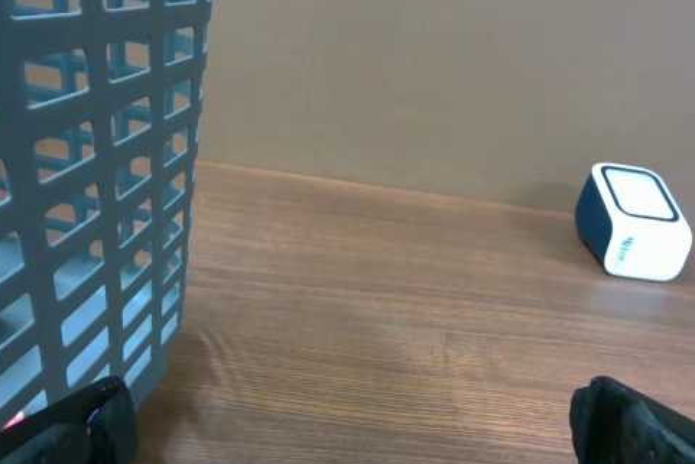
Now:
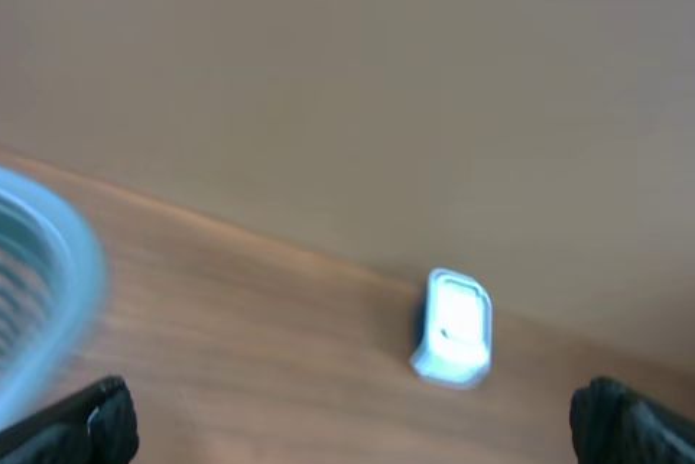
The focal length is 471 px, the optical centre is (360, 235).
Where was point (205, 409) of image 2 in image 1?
[376, 306]
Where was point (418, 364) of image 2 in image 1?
[606, 258]
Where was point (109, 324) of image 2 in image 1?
[255, 248]
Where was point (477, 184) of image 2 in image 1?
[606, 46]
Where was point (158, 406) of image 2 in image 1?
[322, 305]
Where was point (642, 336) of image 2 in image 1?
out of view
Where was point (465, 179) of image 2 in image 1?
[592, 44]
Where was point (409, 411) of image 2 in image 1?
[618, 305]
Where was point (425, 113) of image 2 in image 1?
out of view
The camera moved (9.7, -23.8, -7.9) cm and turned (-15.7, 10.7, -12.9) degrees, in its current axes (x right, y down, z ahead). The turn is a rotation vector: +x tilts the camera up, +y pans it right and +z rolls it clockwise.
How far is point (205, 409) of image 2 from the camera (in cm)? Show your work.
Match in image 1: (376, 306)
Lens distortion: small
With the camera's turn undone = (376, 306) rotated by (15.7, -10.7, 12.9) degrees = (286, 169)
Parallax in y = 169 - 409 = -240 px
Pixels from centre = 169 - 235 = -66 px
Depth = (focal length × move down - pixels from centre × move ahead) / parallax = (471 × (-23.8) - (-66) × (-7.9)) / (-240) = (-11209.8 - 521.4) / (-240) = -11731.2 / (-240) = 48.9 cm
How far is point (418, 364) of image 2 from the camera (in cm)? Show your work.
Match in image 1: (606, 258)
Lens distortion: small
With the camera's turn undone = (606, 258) rotated by (15.7, -10.7, 12.9) degrees = (509, 173)
Parallax in y = 173 - 364 = -191 px
Pixels from centre = 173 - 235 = -62 px
Depth = (focal length × move down - pixels from centre × move ahead) / parallax = (471 × (-23.8) - (-62) × (-7.9)) / (-191) = (-11209.8 - 489.8) / (-191) = -11699.6 / (-191) = 61.3 cm
